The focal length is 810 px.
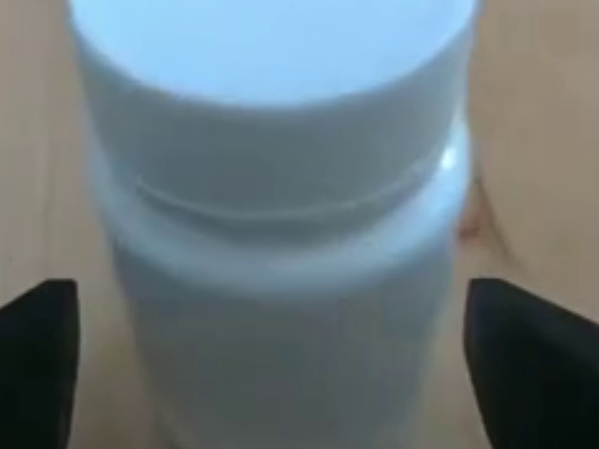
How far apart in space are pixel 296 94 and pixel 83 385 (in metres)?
0.08

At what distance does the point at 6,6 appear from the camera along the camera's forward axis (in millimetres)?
181

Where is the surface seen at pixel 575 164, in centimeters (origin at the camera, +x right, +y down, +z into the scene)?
(4.8, -1.1, 15.0)

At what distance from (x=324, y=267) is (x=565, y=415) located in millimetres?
31

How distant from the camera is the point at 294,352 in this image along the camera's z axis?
0.08 m

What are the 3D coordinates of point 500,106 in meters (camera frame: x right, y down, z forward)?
(0.038, -0.023, 0.160)

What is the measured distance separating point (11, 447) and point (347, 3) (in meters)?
0.05

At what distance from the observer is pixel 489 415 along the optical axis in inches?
4.01

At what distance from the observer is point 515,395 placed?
0.313 ft

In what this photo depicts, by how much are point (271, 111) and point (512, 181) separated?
98 millimetres

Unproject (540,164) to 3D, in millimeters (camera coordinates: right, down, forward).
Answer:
(42, -11, 150)

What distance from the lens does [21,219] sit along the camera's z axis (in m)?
0.14

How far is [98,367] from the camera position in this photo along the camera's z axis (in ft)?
0.41

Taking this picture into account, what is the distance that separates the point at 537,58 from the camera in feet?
0.55

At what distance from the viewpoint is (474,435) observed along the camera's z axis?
119mm

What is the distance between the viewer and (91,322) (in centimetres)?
13.0
